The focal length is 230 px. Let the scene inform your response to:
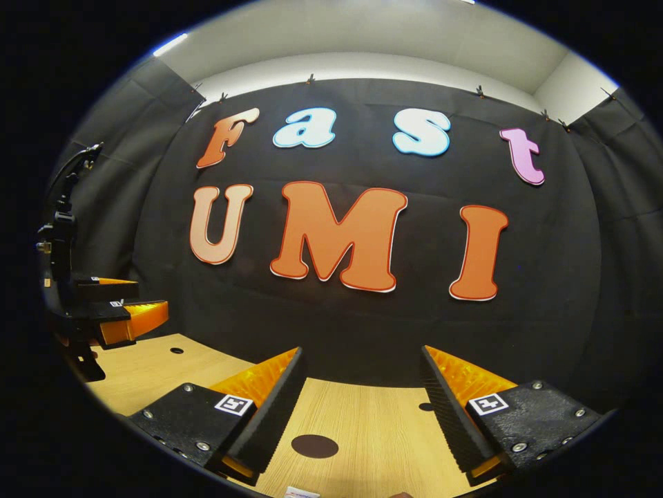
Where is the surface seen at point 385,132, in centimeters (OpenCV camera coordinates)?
(14.3, -38.9, 54.7)

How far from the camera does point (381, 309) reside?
51.9 cm

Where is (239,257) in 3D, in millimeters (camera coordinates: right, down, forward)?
(-272, 27, 613)

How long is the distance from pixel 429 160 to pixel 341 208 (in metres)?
0.28

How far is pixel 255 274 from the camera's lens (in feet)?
1.97

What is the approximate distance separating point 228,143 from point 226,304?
2.121 ft

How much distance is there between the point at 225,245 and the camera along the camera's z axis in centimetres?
62.6

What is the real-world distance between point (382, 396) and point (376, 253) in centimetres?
48.6

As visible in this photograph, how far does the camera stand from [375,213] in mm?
522

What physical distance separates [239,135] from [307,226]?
1.688ft

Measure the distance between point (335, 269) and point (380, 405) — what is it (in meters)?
0.46

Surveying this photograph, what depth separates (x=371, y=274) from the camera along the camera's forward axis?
0.52 meters

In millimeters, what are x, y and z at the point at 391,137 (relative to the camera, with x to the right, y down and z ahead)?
(161, -364, 541)

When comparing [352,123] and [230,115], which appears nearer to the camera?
[352,123]

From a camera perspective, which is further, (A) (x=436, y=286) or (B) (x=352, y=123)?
(B) (x=352, y=123)

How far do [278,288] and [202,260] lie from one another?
0.31 meters

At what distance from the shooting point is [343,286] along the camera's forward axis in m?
0.54

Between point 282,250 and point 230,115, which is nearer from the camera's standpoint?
point 282,250

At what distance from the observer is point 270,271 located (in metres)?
0.59

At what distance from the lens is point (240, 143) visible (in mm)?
661

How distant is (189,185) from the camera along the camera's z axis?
2.261 ft
